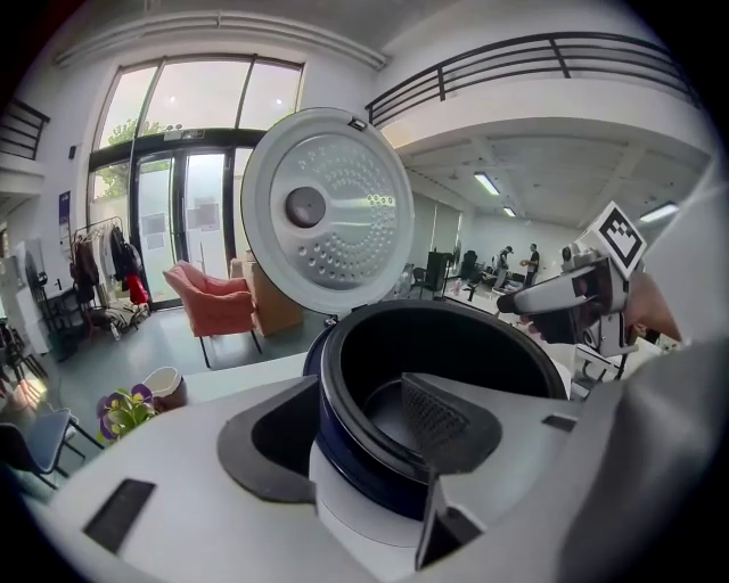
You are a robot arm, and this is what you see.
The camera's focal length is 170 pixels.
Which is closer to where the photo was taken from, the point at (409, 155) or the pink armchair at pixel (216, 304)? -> pink armchair at pixel (216, 304)
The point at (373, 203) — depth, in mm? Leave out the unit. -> 234
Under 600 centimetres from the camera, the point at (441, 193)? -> yes
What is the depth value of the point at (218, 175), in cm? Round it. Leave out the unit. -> 182
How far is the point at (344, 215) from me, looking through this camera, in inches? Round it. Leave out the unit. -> 8
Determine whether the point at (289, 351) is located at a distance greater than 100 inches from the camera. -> no
